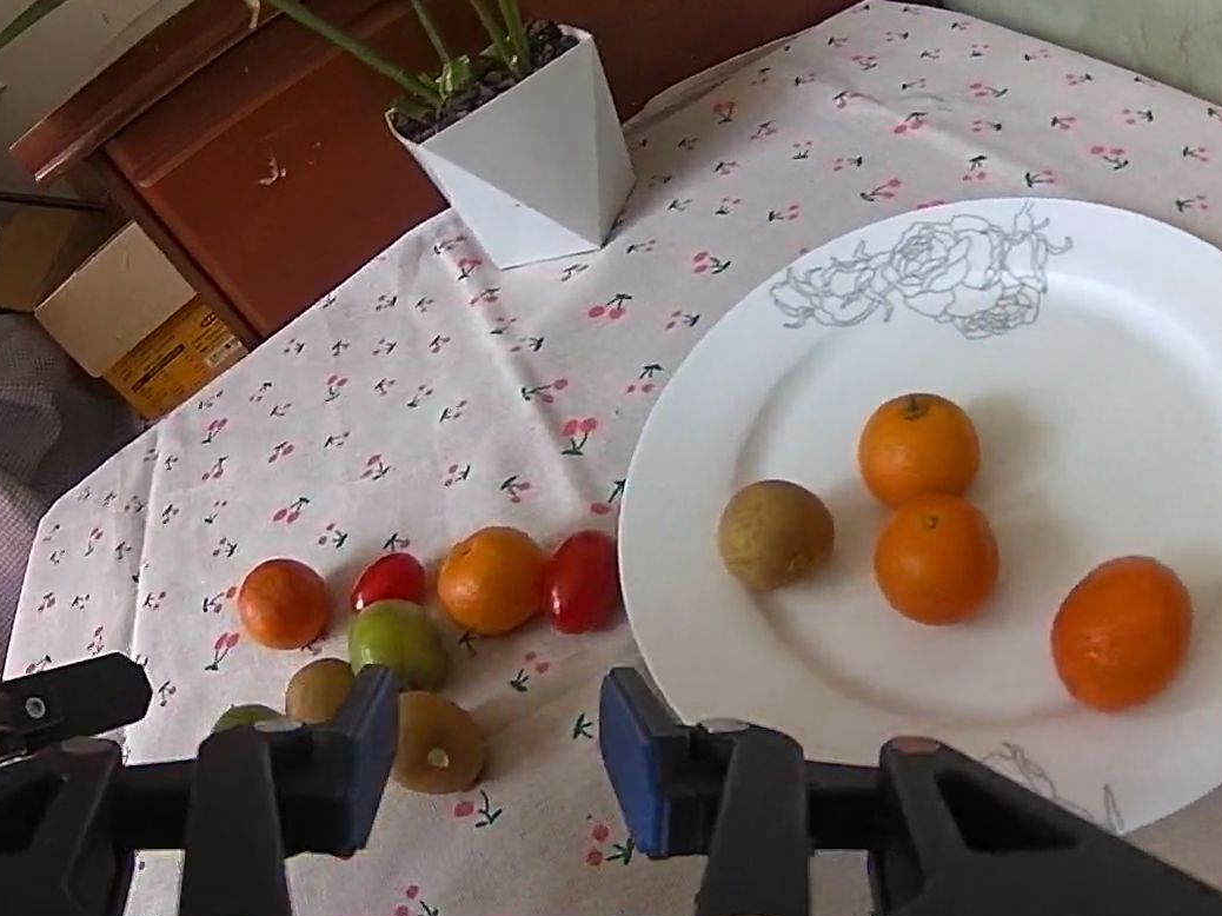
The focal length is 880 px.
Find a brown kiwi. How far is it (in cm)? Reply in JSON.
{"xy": [440, 744], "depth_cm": 21.9}
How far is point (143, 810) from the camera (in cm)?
8.3
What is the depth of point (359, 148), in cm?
42.1
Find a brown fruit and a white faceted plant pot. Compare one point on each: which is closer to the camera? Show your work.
Brown fruit: pixel (774, 525), depth ≈ 20.2 cm
White faceted plant pot: pixel (532, 170), depth ≈ 35.0 cm
Compare the depths: 20.2 < 35.0
Answer: brown fruit
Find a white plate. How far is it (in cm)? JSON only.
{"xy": [1153, 404], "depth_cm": 18.4}
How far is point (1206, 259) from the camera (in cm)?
18.6
